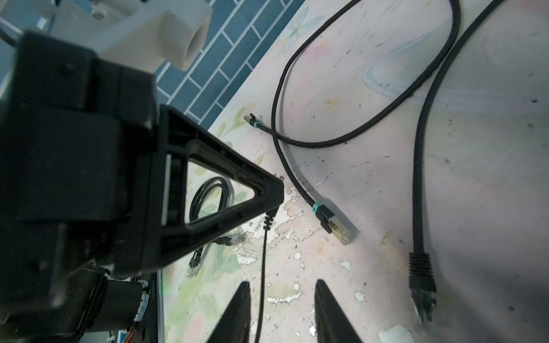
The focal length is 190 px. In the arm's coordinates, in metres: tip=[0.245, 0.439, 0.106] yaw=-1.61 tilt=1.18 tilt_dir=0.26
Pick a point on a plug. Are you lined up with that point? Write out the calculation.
Plug: pixel (330, 223)
Where the gripper would land if lowered vertically: (277, 289)
Error right in the image ≈ 0.006 m
Error up in the image ≈ 0.056 m
Image right, in the arm's axes = (cos(yaw), sin(yaw)) = (cos(-1.61), sin(-1.61)) = (-0.039, -0.999)
Image up, in the arm's axes = (-sin(yaw), cos(yaw)) = (0.999, -0.039)
Move = error right * image right + error up * image up = 0.006 * (-0.039, -0.999) + 0.056 * (0.999, -0.039) = (0.056, -0.008) m
New position = tip + move = (0.245, 0.439) + (0.056, -0.008) = (0.301, 0.431) m
Distance to move = sqrt(0.056^2 + (-0.008)^2) = 0.057 m
Lined up (within 0.02 m)? 0.057 >= 0.02, so no
